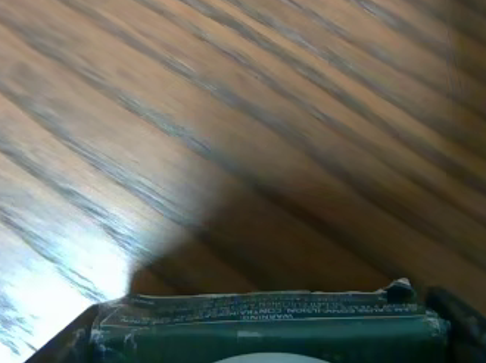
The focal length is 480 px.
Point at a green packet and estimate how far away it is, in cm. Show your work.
Position in the image: (295, 359)
Endpoints: (93, 355), (444, 355)
Size in the image = 444 - 93 = 351 px
Real size ~ 5.7 cm
Distance = focal length * real size / size in the image = 480 * 5.7 / 351 = 7.8 cm
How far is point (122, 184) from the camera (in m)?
0.103
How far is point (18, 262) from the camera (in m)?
0.104
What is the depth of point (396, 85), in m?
0.101
